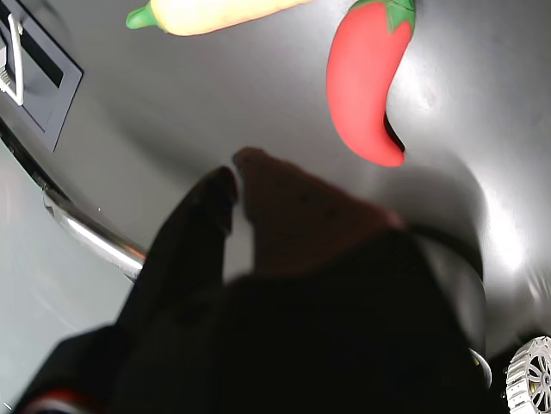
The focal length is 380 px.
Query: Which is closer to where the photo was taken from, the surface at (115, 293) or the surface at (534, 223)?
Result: the surface at (534, 223)
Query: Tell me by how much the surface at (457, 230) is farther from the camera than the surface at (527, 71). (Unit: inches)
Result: about 4.0 inches
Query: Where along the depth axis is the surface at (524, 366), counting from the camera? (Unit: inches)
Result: about 10.4 inches
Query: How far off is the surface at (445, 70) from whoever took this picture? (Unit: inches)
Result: about 7.8 inches
